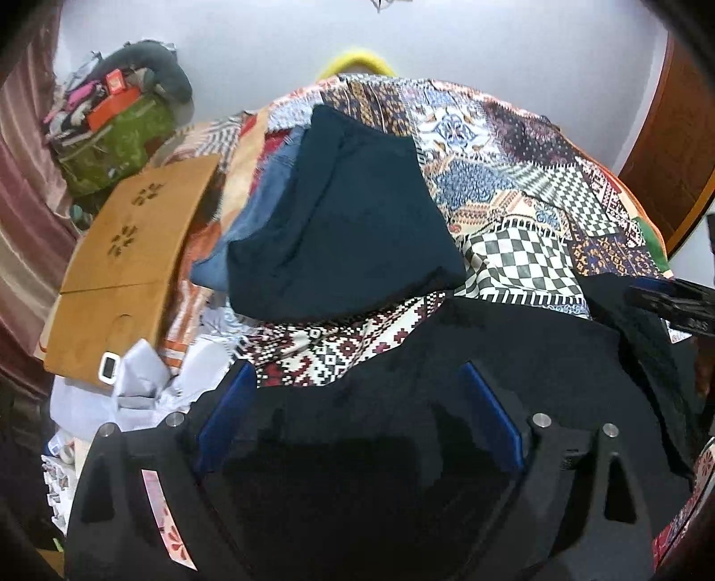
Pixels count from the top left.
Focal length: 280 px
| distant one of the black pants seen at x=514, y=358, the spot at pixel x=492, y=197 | the spot at pixel x=492, y=197 |
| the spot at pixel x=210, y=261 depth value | 28.6 centimetres |
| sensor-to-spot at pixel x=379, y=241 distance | 30.6 centimetres |
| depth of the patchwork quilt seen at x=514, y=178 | 33.1 centimetres |
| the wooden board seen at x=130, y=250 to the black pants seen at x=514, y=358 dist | 55.2 centimetres |
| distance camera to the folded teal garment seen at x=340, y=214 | 32.1 centimetres |
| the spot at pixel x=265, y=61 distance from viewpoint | 91.2 centimetres |
